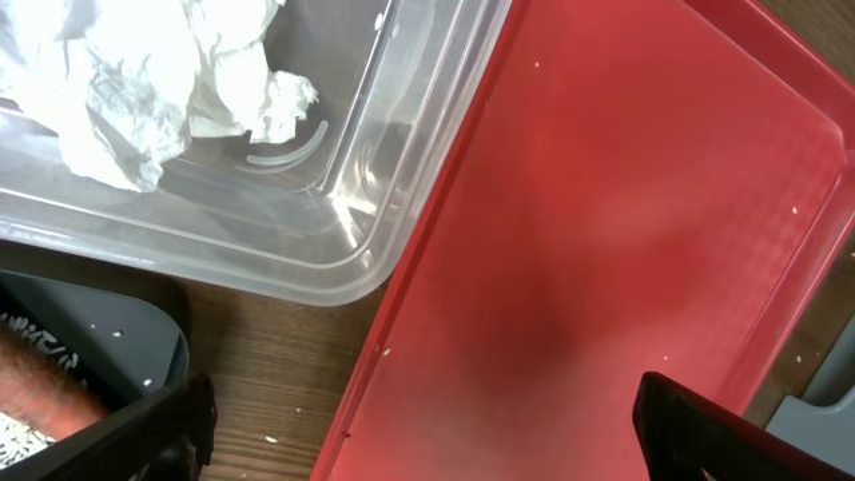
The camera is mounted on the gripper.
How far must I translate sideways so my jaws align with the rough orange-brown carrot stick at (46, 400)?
Left: 0.162 meters.

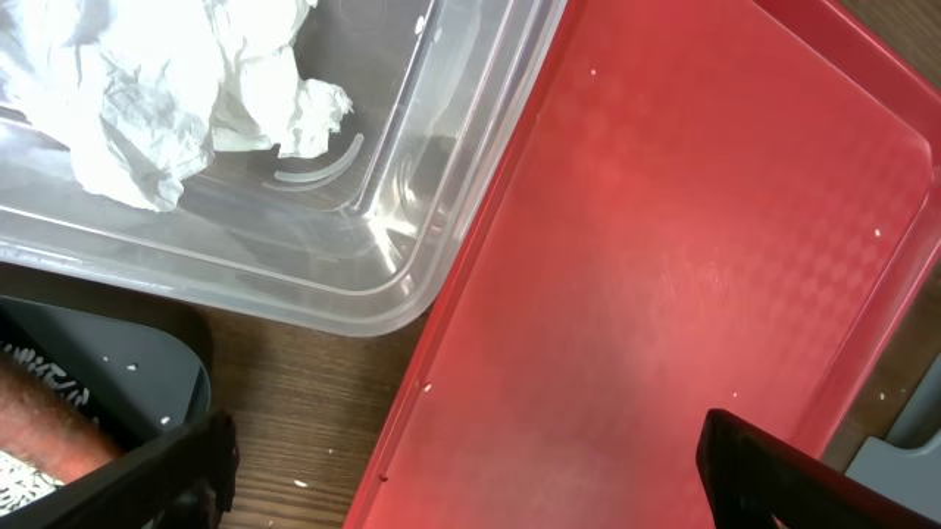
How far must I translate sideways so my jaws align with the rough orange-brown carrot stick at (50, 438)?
Left: 0.162 meters.

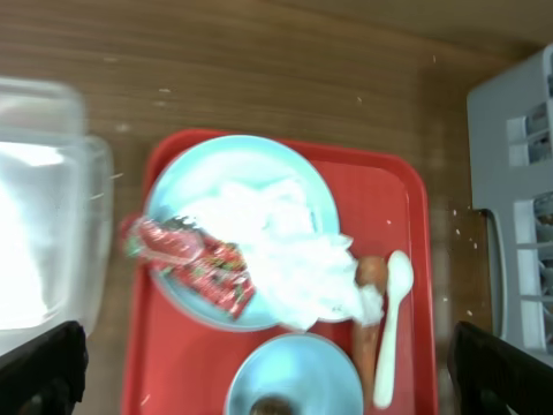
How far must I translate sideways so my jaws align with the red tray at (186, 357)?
Left: 0.076 meters.

